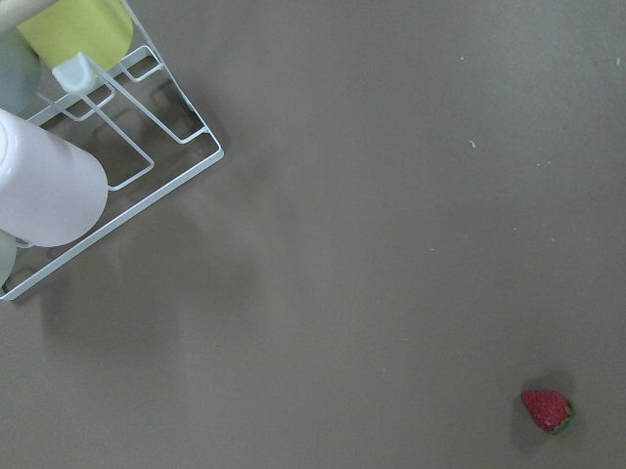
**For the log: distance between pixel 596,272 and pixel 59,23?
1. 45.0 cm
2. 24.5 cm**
1

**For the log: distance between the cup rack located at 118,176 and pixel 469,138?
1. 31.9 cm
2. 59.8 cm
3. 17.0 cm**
1

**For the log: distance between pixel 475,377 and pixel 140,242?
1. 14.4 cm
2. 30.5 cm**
2

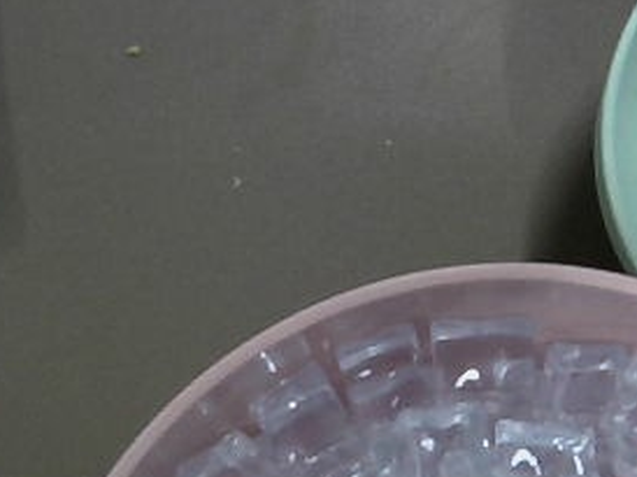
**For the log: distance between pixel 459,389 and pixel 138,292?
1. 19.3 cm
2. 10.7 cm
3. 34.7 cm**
2

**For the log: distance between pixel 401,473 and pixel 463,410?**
2.1 cm

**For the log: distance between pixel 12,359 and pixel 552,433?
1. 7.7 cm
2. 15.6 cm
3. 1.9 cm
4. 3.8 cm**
2

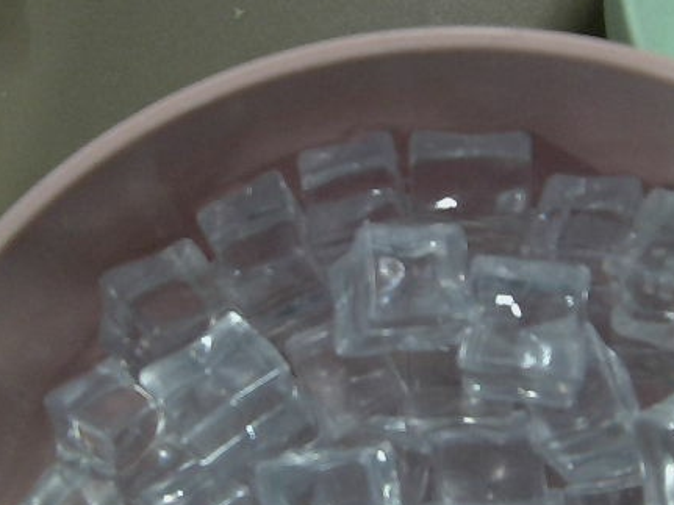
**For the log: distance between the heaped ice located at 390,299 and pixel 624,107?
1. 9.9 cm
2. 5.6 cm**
2

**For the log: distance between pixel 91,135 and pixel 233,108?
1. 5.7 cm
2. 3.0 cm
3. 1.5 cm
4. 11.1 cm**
4

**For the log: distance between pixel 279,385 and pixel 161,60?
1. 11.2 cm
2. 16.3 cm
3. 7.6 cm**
1

